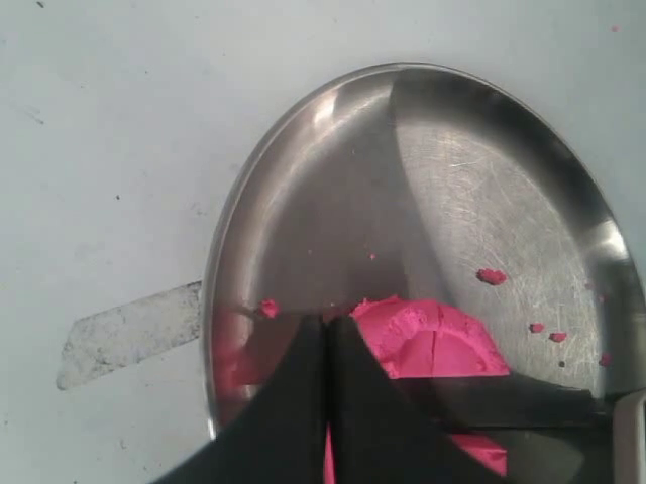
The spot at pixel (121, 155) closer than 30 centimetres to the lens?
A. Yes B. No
A
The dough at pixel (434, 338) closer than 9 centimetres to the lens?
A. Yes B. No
B
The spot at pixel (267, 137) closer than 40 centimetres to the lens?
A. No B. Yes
B
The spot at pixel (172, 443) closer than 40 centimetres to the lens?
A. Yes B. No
A
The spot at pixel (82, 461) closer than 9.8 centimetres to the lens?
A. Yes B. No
B
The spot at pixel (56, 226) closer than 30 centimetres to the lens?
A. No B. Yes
B
